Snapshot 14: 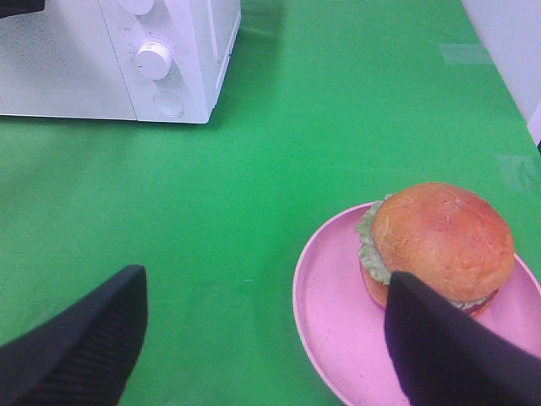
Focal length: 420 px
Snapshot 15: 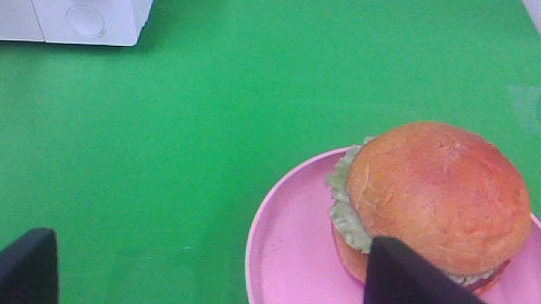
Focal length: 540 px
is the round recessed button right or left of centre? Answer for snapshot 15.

Left.

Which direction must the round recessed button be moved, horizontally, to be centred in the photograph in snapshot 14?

Right.

